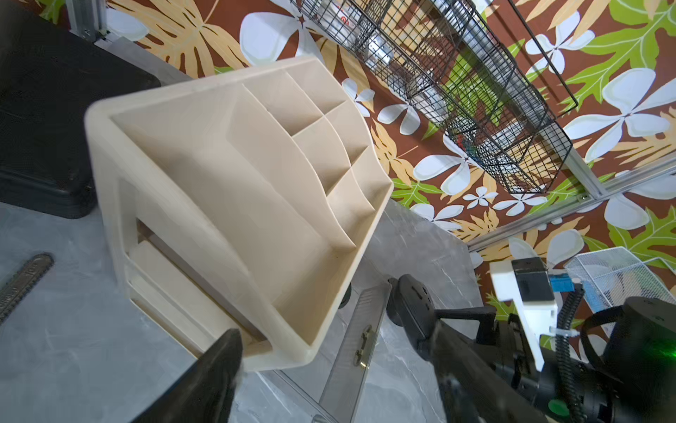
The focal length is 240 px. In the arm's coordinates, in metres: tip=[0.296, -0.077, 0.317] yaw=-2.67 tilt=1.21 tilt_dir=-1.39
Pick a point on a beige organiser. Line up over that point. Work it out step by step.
Beige organiser: at (245, 185)
Spot straight below the gripper: (267, 362)
Error right in the image: about -0.038 m
Error up in the image: about 0.115 m
Image right, in the arm's axes = (cos(yaw), sin(yaw)) = (cos(-2.67), sin(-2.67)) = (-0.891, -0.454)
Image up, in the arm's axes = (-sin(yaw), cos(yaw)) = (0.454, -0.891)
Move = error right * image right + error up * image up = -0.038 * (-0.891, -0.454) + 0.115 * (0.454, -0.891) = (0.086, -0.085) m
New position = tip + move = (0.296, -0.077) + (0.086, -0.085) = (0.382, -0.162) m
Length of the move = sqrt(0.086^2 + (-0.085)^2) = 0.121 m
Lined up to begin with (within 0.02 m)? 0.121 >= 0.02, so no
